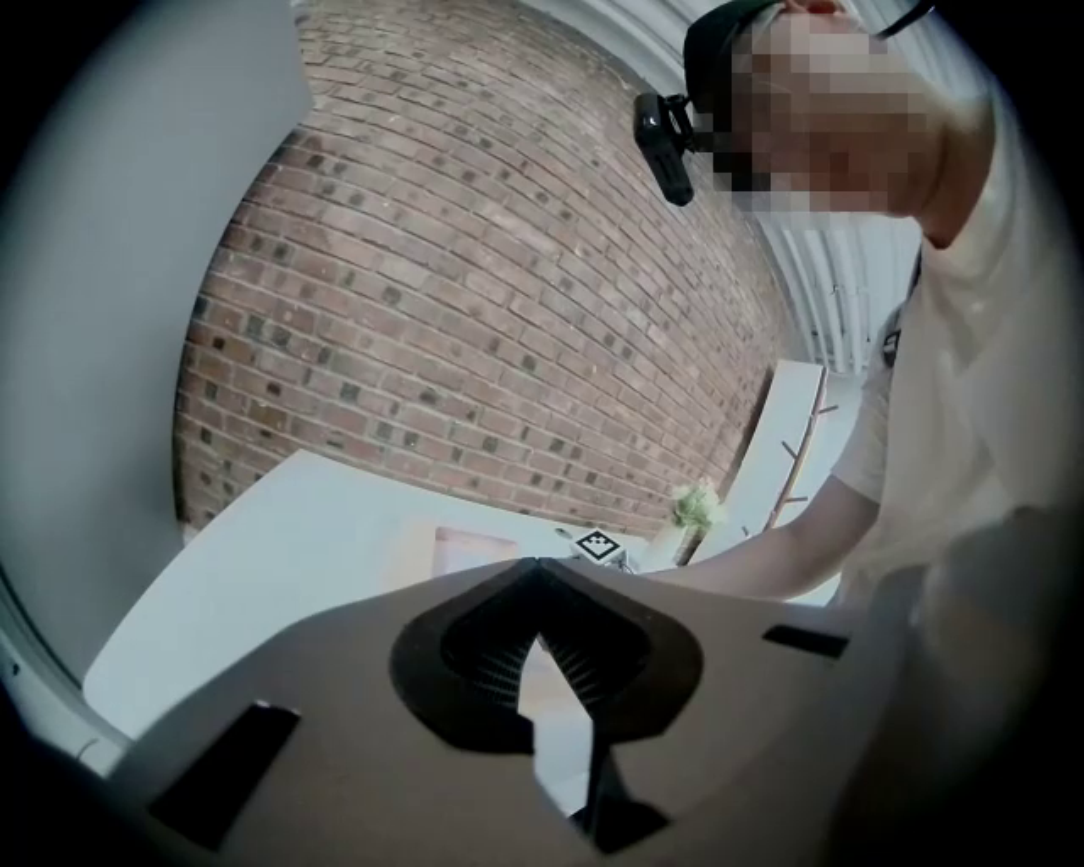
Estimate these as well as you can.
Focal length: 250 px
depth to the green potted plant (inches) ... 22.5
